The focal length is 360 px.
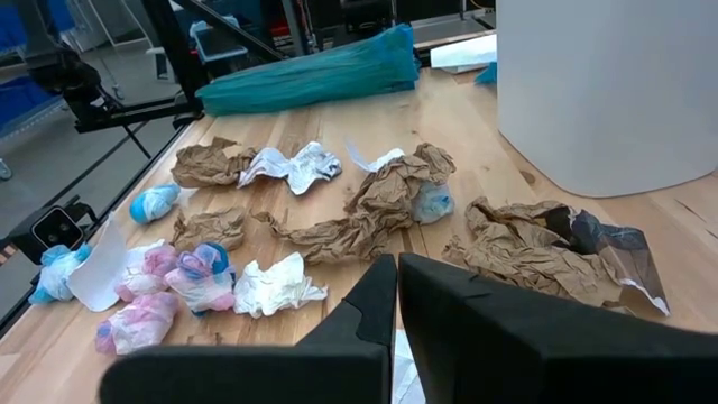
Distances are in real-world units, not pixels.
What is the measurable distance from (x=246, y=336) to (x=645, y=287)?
27.3cm

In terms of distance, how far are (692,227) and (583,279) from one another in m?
0.14

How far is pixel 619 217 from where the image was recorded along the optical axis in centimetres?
30.4

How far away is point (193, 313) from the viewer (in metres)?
0.29

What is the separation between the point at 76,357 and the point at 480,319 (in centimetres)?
35.3

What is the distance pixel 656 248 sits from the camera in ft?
0.89

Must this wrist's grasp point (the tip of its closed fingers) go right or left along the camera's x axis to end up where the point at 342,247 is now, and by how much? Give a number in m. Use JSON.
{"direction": "left", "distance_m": 0.025}

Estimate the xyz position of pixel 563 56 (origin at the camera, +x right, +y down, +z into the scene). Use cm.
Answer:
(16.3, -11.8, 28.8)

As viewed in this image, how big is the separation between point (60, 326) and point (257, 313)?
194 millimetres

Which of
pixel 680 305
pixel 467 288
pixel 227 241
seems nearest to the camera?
pixel 467 288

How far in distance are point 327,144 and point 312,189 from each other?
0.11 m

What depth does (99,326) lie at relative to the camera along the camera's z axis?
1.022 ft

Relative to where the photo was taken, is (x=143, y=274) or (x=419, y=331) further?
(x=143, y=274)

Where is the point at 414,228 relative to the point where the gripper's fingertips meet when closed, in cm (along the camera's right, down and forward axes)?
(3.9, 0.3, 22.6)

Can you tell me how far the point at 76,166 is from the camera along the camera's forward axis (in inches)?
117.41

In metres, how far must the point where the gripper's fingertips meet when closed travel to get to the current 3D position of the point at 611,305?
0.18

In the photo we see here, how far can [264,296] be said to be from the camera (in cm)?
28.1

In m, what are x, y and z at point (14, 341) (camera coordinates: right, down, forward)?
(-0.301, 0.119, 0.314)

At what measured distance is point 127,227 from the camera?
0.43 m

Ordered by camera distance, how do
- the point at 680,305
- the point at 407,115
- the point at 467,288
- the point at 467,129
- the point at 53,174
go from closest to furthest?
the point at 467,288, the point at 680,305, the point at 467,129, the point at 407,115, the point at 53,174

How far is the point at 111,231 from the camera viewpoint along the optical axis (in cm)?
36.0

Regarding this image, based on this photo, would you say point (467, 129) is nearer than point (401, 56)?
Yes

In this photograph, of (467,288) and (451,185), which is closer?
(467,288)

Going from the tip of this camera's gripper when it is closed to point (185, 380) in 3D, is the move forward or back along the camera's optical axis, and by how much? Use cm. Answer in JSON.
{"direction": "back", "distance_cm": 7.2}

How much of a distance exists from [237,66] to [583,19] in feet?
9.10

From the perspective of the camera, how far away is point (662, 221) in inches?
11.44

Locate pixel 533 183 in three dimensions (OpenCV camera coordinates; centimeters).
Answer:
(17.3, -2.1, 36.1)
